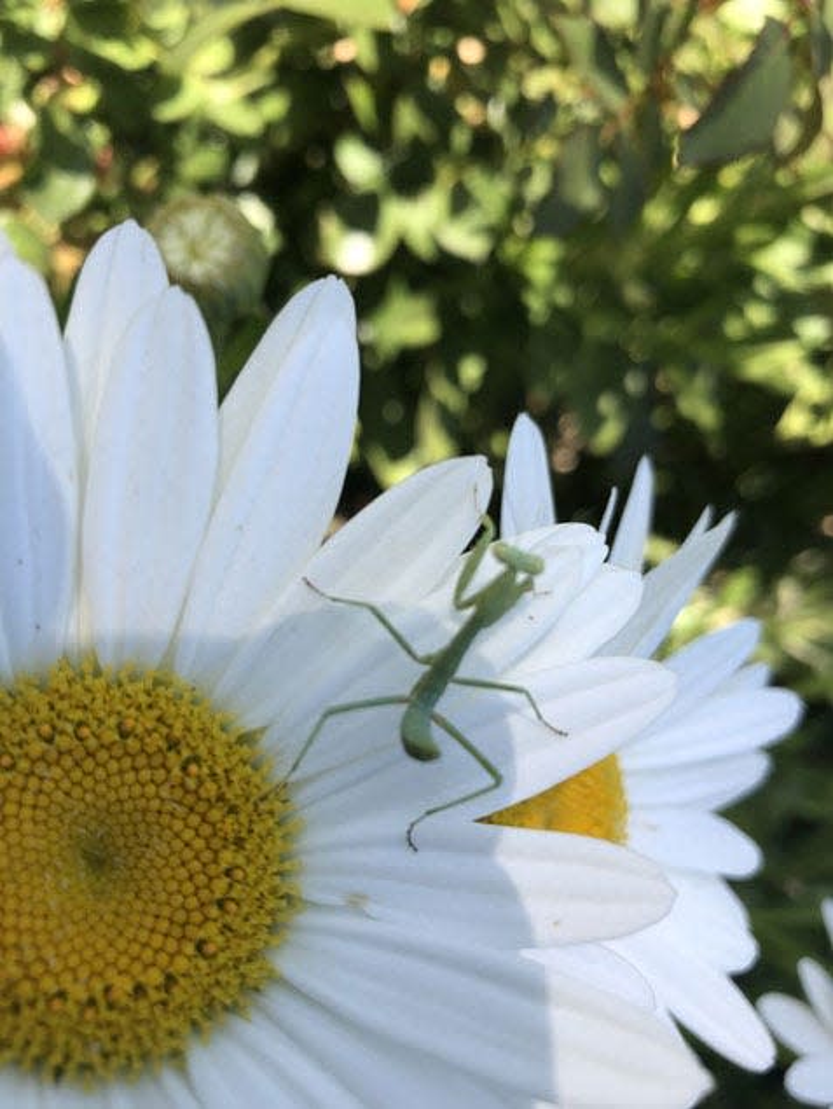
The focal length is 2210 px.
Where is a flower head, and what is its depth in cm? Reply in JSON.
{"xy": [671, 769], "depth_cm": 19.7}
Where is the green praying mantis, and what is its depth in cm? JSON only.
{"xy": [447, 664], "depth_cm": 14.8}
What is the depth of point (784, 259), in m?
0.231
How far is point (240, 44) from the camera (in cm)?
21.4
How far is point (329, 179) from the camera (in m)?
0.239
